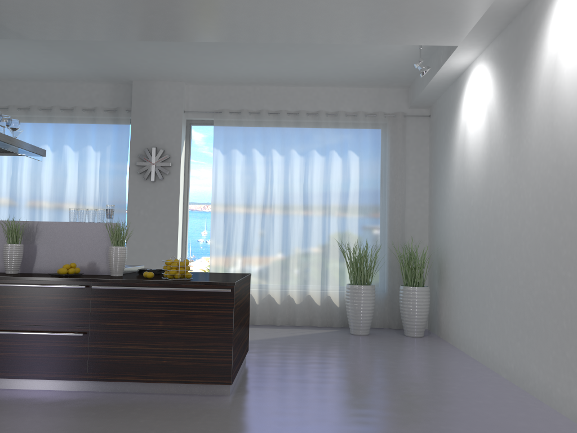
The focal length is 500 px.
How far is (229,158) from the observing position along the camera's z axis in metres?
7.28

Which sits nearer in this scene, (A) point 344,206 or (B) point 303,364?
(B) point 303,364

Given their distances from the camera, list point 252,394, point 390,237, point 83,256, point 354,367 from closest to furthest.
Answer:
point 252,394
point 83,256
point 354,367
point 390,237

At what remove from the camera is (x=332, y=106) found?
24.2 ft

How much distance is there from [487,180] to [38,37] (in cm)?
477

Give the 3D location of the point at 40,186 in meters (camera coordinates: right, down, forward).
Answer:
(-3.64, -0.44, 7.35)

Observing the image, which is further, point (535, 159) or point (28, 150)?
point (28, 150)

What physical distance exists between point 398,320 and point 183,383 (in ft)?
13.3

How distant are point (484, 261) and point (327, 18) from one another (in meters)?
2.82

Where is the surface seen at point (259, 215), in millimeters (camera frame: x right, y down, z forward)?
(-418, -12, 7191)

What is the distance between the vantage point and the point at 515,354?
427 cm

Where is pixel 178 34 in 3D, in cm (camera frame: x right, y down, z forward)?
(-108, -180, 493)

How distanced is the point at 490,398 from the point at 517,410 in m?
0.30

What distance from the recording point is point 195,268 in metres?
7.40

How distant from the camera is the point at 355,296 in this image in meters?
6.48

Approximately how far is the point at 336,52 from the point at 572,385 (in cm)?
434

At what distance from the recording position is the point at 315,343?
593cm

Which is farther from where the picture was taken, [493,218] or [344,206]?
[344,206]

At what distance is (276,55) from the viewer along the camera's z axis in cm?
621

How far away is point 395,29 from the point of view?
15.5 ft

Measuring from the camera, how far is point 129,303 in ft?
12.4

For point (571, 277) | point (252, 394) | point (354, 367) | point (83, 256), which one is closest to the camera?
point (571, 277)

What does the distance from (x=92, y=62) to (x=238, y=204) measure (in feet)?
8.89
